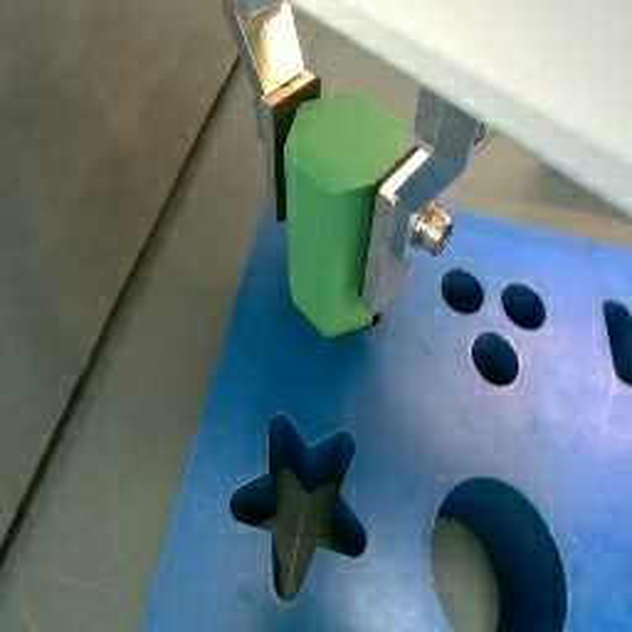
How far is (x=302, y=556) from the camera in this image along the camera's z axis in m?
0.17

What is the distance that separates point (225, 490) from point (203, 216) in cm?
15.8

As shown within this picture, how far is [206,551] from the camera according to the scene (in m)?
0.13

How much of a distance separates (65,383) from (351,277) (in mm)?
153

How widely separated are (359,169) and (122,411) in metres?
0.15

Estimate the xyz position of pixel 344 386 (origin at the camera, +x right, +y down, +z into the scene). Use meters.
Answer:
(0.014, 0.020, 0.152)

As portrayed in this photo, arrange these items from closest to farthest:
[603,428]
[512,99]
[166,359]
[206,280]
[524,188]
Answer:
[512,99]
[603,428]
[166,359]
[206,280]
[524,188]

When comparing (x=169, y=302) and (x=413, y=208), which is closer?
(x=413, y=208)

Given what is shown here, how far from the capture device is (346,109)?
138mm

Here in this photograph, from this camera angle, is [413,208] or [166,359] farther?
[166,359]

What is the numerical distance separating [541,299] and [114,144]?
23.6cm

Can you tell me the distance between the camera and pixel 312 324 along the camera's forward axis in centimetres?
16.2

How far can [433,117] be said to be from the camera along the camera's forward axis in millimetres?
101

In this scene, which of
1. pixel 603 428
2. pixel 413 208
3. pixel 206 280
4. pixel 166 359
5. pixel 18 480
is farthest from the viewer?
pixel 206 280

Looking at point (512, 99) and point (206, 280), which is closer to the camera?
point (512, 99)

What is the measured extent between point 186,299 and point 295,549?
4.83 inches

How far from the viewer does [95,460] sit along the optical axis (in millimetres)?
188

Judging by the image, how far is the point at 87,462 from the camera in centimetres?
18.7

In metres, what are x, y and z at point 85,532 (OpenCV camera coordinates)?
(-0.102, 0.073, 0.174)

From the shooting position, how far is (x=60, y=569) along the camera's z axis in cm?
16.8

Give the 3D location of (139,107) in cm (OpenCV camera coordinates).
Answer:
(-10.7, -10.0, 24.3)

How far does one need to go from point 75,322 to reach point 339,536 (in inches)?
6.18

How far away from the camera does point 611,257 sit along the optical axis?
0.593ft
